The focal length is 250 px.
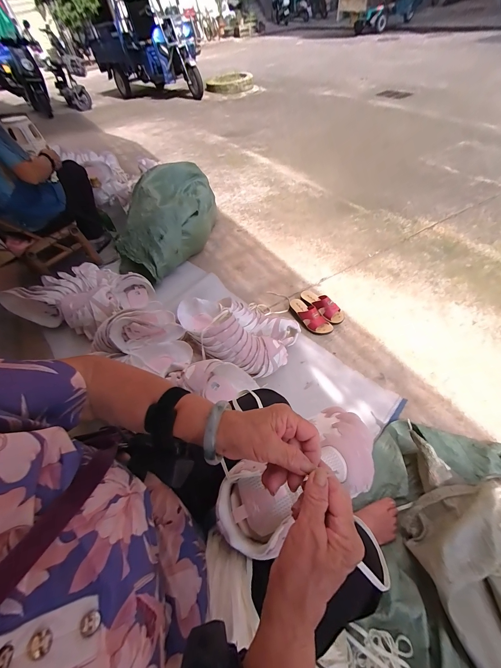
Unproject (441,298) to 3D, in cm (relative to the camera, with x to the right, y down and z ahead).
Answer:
(90.7, -17.0, 119.1)

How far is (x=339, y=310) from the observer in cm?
111.1

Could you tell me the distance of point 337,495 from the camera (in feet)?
0.774

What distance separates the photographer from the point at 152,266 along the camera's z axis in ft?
3.988

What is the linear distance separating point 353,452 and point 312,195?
6.397ft

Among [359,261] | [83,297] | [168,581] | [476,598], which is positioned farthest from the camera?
[359,261]

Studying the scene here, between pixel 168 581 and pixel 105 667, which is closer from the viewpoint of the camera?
pixel 105 667

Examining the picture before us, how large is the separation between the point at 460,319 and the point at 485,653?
1.039 meters

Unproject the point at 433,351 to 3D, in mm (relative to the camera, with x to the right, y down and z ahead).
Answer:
(733, 68, 1006)

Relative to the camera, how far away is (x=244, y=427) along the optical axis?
249 mm

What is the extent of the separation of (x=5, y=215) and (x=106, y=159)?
2.530 ft

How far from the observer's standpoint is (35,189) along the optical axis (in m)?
1.062

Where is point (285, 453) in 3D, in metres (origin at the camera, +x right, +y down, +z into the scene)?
(0.034, 0.116, 0.244)

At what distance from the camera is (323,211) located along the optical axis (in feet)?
5.578

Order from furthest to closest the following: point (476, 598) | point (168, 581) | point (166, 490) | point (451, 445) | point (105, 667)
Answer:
point (451, 445)
point (476, 598)
point (166, 490)
point (168, 581)
point (105, 667)

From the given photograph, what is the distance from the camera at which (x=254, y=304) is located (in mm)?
1191

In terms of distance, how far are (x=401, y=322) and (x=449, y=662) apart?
38.05 inches

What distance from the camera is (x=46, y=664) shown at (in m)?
0.156

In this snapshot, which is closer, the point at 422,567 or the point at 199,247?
the point at 422,567

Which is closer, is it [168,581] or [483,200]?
[168,581]

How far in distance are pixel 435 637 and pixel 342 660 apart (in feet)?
0.688

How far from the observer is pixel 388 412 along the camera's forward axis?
2.809ft

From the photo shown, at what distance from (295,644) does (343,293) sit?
1208mm
